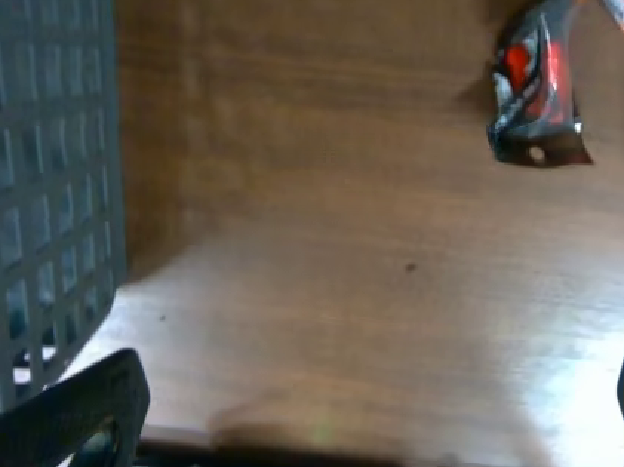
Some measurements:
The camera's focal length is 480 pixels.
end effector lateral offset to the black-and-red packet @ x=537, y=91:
right 9.7 centimetres
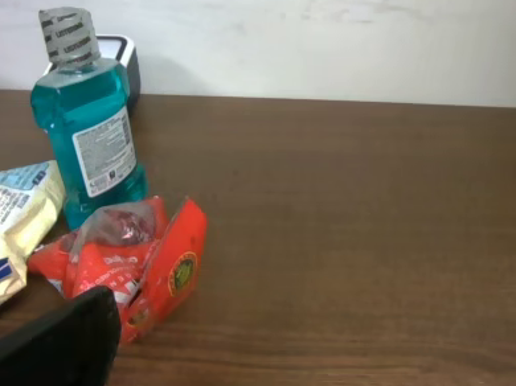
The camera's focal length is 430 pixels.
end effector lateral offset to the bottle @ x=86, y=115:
left 17.2 centimetres
